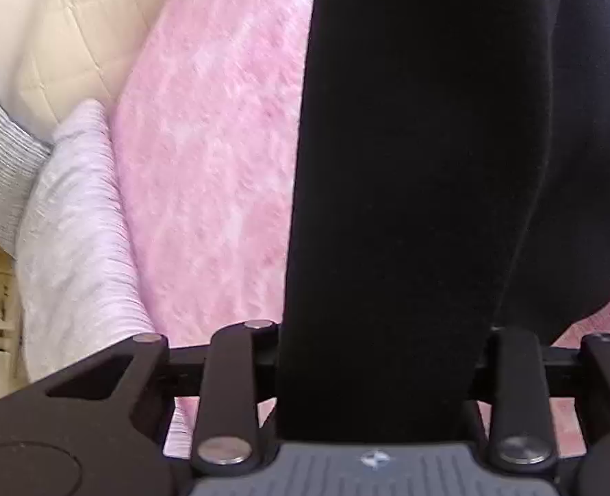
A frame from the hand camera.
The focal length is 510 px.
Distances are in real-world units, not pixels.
**Question:** Please estimate how far the spot at (x=91, y=383) lies from the spot at (x=229, y=43). Tell me briefly.
**Answer:** My estimate is 782mm.

**Question:** 1900mm: is the spot at (x=229, y=43) farther than that from the camera?
**Answer:** No

**Question:** Measure how far the spot at (x=65, y=5) and the spot at (x=407, y=296) are from each other. Tell me briefly.
**Answer:** Around 1236mm, point to point.

**Question:** The spot at (x=189, y=335) is further than the spot at (x=91, y=383) by how much? Tell me briefly.
**Answer:** Looks like 700mm.

**Question:** please estimate depth for the spot at (x=508, y=98)
Tell me briefly.
**Answer:** 79mm or so.

**Question:** Where along the depth axis is the spot at (x=407, y=296), counting from the camera? Tell me briefly.
**Answer:** I'd estimate 91mm.

**Question:** From the camera, how far is the spot at (x=65, y=5)? Tell me briefly.
**Answer:** Roughly 1014mm from the viewpoint.

